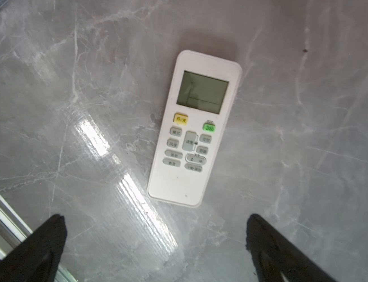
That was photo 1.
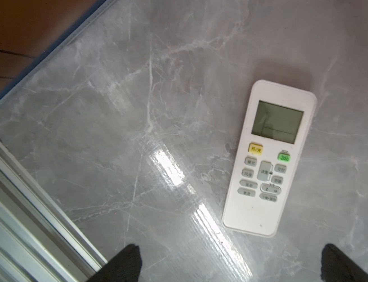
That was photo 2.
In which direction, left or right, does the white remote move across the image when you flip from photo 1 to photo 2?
right
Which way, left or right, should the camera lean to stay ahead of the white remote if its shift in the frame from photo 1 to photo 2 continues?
right
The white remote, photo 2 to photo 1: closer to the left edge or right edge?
left edge
